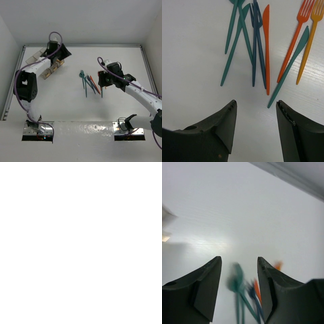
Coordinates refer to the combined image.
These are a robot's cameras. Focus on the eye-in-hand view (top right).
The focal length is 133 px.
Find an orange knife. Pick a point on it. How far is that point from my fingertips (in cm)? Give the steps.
Where the fingertips would meet: pixel (256, 102), depth ~ 14.9 cm
Orange knife: pixel (266, 44), depth ~ 27.8 cm
Ahead = object depth - fingertip depth = 27.8 - 14.9 = 12.9 cm
Right of the fingertips ~ 1.9 cm
Down from the fingertips ~ -10.3 cm
Distance = sqrt(ahead**2 + right**2 + down**2) = sqrt(12.9**2 + 1.9**2 + (-10.3)**2) = 16.6 cm
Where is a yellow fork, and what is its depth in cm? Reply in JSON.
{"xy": [309, 44], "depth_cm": 26.2}
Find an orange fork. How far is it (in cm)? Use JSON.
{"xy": [294, 40], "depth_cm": 26.6}
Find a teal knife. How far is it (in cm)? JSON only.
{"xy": [290, 65], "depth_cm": 27.6}
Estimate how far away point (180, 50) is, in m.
0.314
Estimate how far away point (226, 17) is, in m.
0.286
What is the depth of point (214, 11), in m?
0.288
